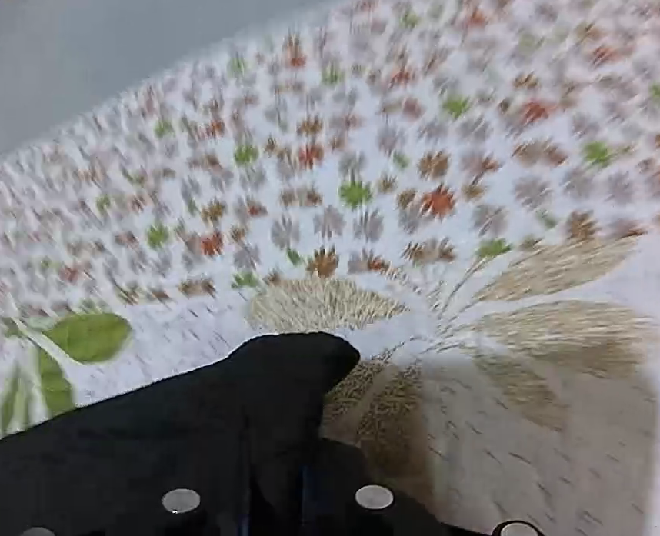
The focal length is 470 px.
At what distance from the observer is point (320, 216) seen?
0.204m

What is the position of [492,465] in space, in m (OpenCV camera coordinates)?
(0.056, 0.065, 0.143)

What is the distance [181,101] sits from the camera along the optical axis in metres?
0.272

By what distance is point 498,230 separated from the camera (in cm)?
17.4

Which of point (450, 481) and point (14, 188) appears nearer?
point (450, 481)

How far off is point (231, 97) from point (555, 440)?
0.768ft

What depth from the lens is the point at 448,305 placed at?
0.560 ft

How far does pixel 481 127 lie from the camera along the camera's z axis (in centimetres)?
19.3

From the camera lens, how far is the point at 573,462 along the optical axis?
0.440 feet

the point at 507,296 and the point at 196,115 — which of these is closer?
the point at 507,296

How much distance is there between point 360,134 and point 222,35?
0.149m

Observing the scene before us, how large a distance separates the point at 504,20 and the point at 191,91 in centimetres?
18.9

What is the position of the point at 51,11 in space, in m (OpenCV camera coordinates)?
(-0.338, -0.331, 0.456)

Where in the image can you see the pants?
[60, 502]

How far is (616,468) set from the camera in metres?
0.128

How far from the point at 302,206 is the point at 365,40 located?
0.346ft

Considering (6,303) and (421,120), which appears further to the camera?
(6,303)

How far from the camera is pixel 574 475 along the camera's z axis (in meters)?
0.132
